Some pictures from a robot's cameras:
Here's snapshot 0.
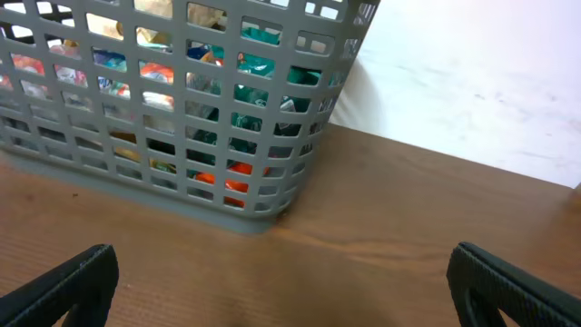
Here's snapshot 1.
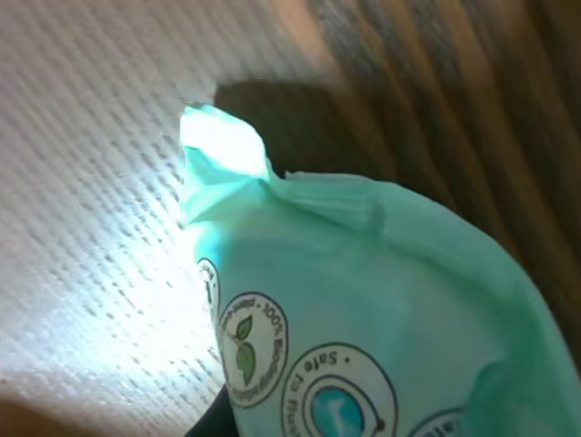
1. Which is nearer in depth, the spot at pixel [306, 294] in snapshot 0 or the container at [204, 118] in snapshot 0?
The container at [204, 118] in snapshot 0.
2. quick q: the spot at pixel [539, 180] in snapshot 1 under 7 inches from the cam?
Yes.
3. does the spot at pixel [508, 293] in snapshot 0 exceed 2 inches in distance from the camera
Yes.
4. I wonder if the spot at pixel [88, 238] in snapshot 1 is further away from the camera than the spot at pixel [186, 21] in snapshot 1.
Yes.
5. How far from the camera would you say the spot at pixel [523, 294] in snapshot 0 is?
2.6 inches.
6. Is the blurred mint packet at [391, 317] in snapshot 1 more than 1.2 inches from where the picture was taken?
Yes.
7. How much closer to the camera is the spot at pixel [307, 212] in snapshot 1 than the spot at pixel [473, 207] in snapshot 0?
15.6 inches.
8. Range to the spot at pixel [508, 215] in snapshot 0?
18.4 inches.
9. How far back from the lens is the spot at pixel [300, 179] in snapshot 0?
11.8 inches.
